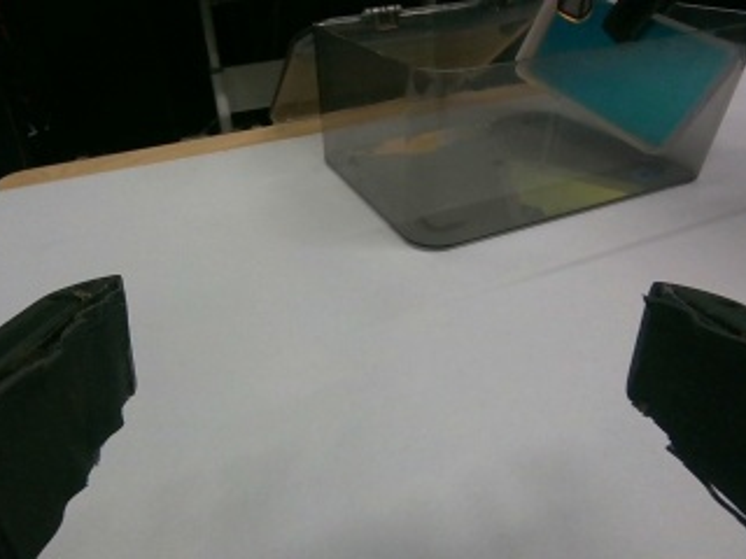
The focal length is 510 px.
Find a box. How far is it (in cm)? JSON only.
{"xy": [509, 122], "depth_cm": 25.1}
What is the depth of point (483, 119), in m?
0.245
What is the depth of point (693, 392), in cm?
7.8
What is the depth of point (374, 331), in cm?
23.4
